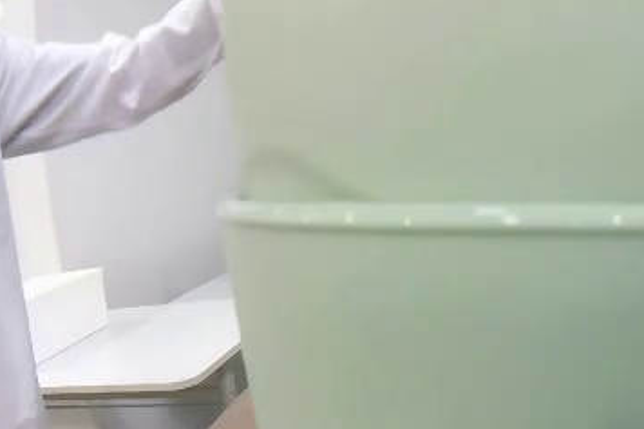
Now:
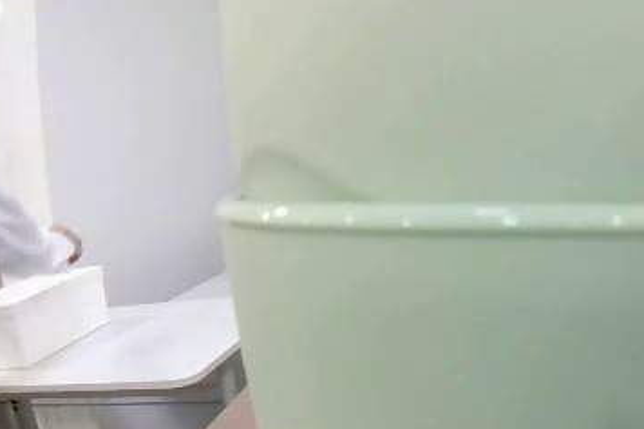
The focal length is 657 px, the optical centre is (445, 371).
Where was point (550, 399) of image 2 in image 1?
[554, 405]
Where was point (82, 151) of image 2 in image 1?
[82, 152]
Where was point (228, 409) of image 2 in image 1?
[229, 411]
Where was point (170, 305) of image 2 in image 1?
[171, 306]
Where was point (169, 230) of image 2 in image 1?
[169, 232]
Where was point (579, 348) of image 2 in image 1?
[582, 355]
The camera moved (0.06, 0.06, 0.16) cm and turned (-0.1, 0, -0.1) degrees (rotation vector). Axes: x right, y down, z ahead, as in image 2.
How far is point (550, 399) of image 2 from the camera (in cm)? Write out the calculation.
In image 1: (554, 405)
Lens distortion: small
With the camera's turn undone = (554, 405) rotated by (0.1, 0, 0.1) degrees = (554, 404)
Disparity in y = 404 − 399 = 5 px, too small to triangulate
Depth by eye ≈ 6.4 cm
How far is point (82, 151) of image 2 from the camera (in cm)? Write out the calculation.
In image 1: (82, 152)
Lens distortion: too large to triangulate
Depth by eye ≈ 176.2 cm
